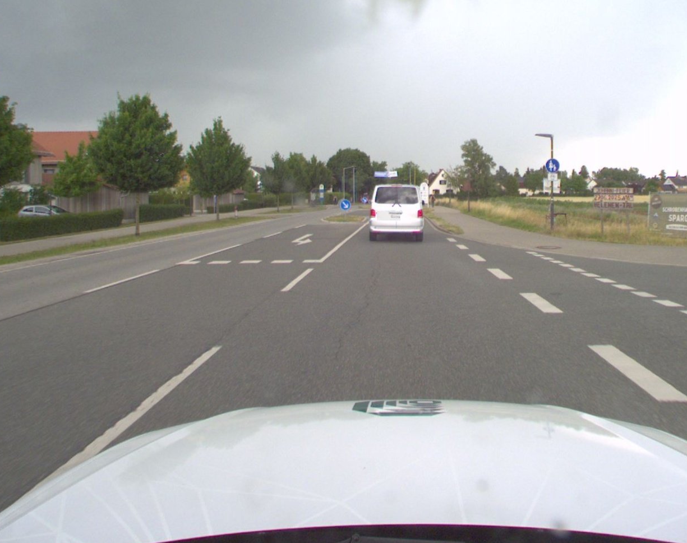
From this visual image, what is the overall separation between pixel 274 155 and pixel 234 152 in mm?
19706

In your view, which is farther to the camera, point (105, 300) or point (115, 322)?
point (105, 300)

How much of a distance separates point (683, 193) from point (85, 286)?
20.9 metres

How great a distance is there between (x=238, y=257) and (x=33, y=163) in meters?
8.78

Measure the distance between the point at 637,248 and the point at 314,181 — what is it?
202 feet

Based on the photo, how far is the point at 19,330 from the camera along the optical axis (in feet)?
22.9

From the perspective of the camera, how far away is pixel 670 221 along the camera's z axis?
20.9m

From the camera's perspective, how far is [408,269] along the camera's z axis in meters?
11.3

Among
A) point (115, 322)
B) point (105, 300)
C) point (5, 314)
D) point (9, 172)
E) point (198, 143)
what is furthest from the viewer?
point (198, 143)

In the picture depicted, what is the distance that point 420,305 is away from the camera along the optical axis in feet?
24.9

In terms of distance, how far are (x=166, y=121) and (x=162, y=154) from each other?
1.75 m

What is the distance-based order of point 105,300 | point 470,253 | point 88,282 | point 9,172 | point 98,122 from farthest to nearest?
point 98,122 > point 9,172 > point 470,253 > point 88,282 > point 105,300

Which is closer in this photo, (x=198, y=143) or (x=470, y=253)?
(x=470, y=253)

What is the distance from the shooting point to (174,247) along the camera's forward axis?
17.9 metres

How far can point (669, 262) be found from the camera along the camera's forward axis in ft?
41.9

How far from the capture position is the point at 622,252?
48.1 feet

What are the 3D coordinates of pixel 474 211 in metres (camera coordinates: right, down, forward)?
(11.24, -5.04, 45.14)

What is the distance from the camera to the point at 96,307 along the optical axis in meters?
8.24

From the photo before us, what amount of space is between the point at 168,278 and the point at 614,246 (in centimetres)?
1273

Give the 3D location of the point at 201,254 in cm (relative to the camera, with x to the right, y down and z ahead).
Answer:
(-382, -52, 1534)

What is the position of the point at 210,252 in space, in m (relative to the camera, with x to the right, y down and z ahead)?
(-3.63, -0.58, 15.58)

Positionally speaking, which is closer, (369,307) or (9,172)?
(369,307)

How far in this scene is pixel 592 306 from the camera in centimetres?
717
